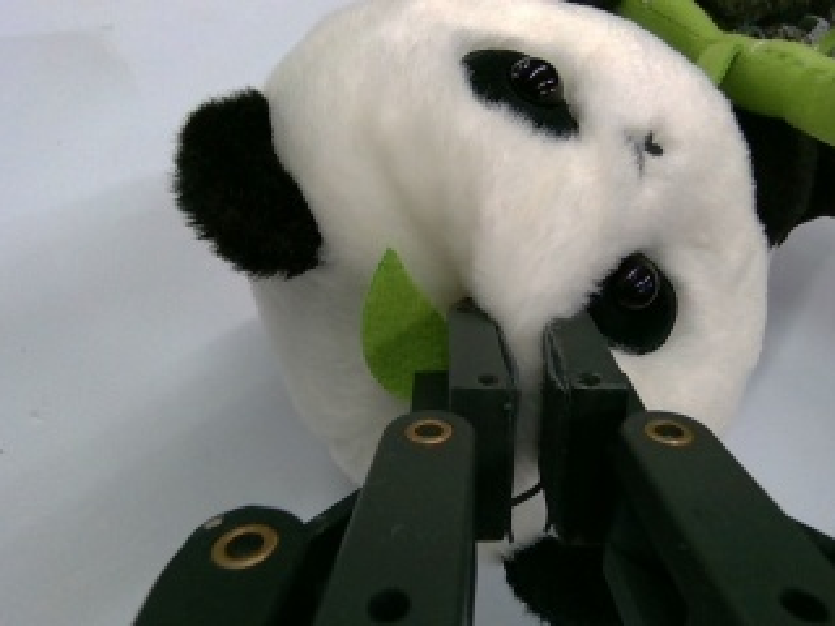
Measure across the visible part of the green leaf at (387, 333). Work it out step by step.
Physical span: about 1.5 cm
Endpoints: (364, 351), (428, 302)
Span in the image = sqrt((428 - 364)^2 + (351 - 302)^2) = 81 px
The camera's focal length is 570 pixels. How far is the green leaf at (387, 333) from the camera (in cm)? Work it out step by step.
Distance = focal length * physical span / span in the image = 570 * 1.5 / 81 = 10.6 cm
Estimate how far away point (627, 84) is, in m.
0.101
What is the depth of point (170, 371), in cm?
17.1
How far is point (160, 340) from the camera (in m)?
0.175
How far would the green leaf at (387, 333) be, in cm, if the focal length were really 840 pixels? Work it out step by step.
Distance = focal length * physical span / span in the image = 840 * 1.5 / 81 = 15.6 cm
